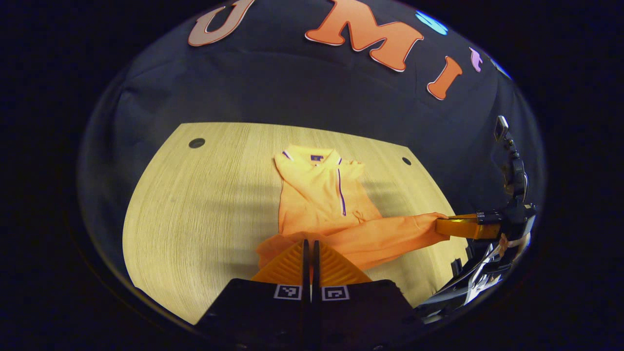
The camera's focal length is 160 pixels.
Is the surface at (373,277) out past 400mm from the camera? Nope.
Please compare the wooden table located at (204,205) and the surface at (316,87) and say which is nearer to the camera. The wooden table located at (204,205).
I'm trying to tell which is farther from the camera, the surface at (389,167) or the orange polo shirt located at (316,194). The surface at (389,167).
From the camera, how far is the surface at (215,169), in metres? Approximately 0.347m.
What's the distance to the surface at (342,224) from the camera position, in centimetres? Approximately 31.1cm.
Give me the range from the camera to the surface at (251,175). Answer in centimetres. Approximately 36.4cm.
